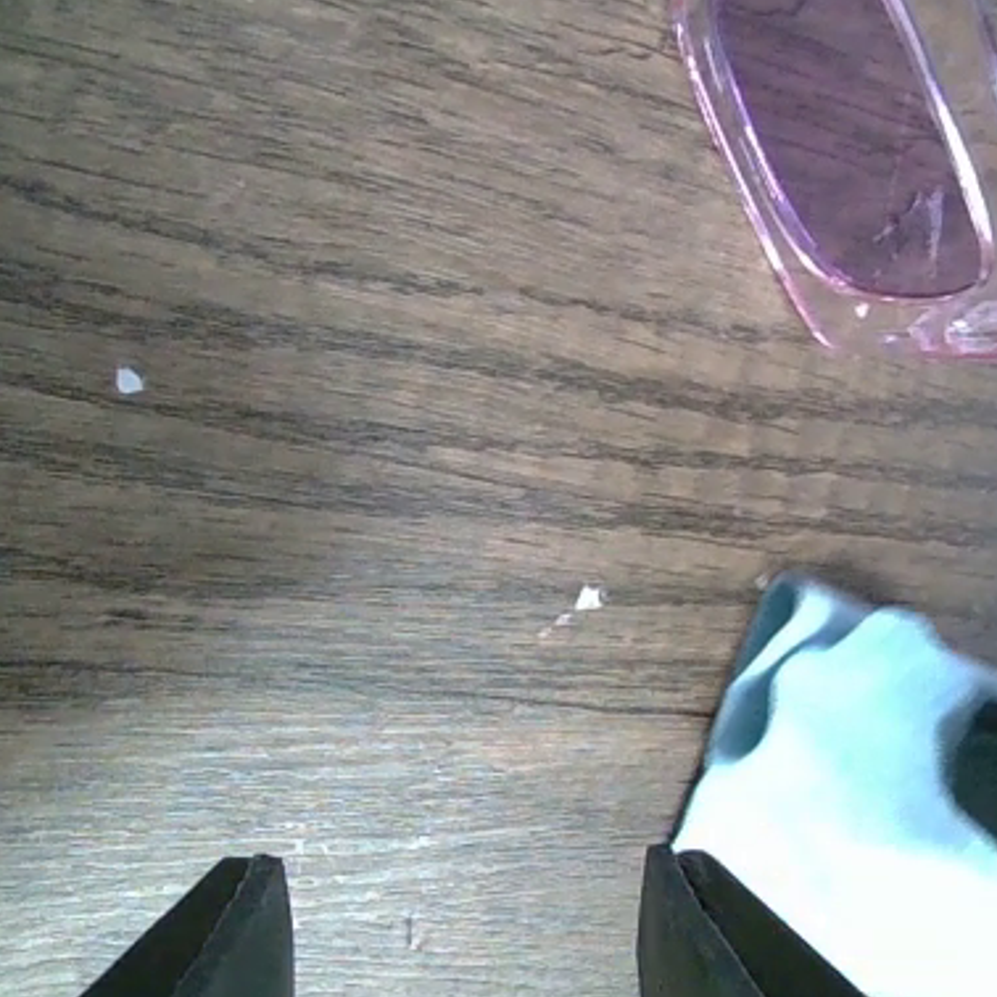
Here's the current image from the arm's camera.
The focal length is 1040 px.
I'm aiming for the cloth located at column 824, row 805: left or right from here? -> From what I can see, right.
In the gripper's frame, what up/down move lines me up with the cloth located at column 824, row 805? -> Move the gripper 4 cm down.
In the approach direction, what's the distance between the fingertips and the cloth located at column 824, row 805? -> That'd be 6 cm.
